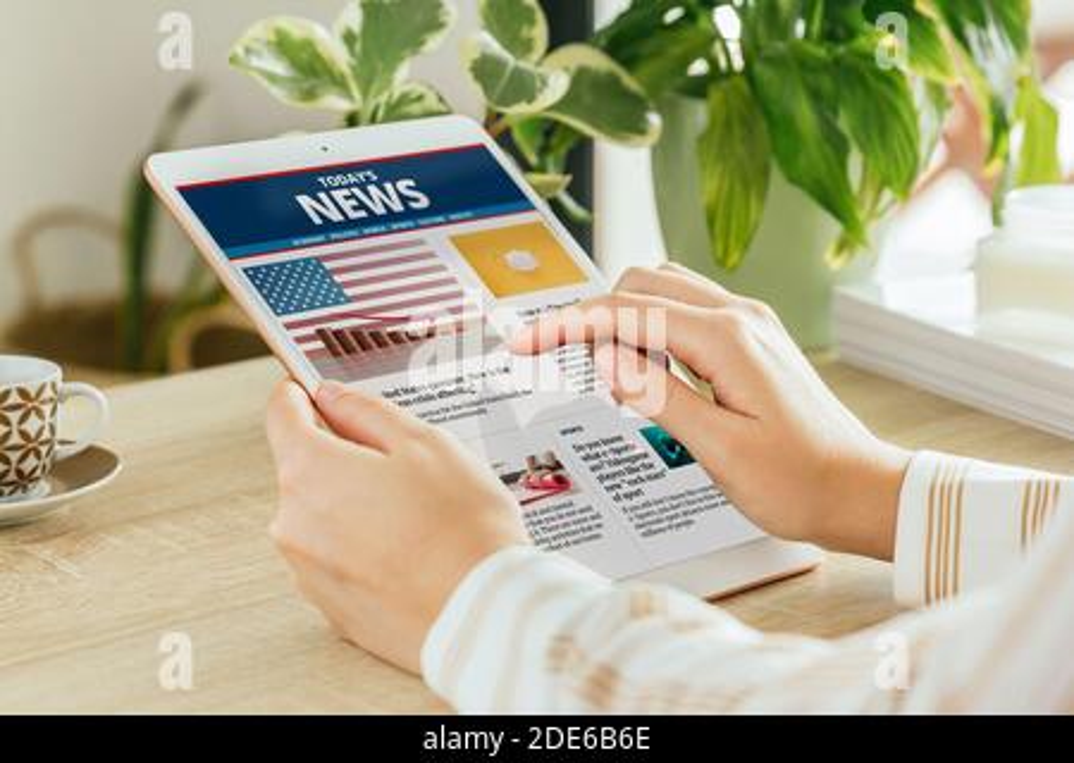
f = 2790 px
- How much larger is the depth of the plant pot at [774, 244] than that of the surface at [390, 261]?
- Approximately 28 cm.
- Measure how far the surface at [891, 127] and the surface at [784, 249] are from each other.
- Approximately 10 cm.
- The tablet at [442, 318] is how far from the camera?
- About 114 cm.
